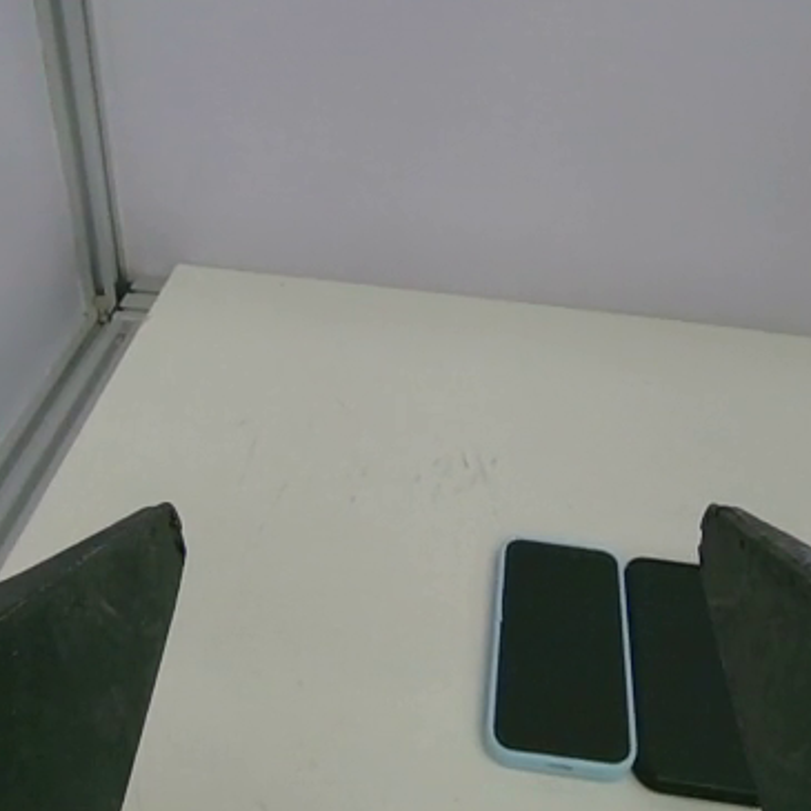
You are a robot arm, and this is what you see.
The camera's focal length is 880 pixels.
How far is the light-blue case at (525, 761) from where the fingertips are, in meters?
0.318 meters
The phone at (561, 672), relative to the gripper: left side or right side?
right
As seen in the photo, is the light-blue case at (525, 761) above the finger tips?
no
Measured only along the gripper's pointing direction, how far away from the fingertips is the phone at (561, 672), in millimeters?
111 millimeters
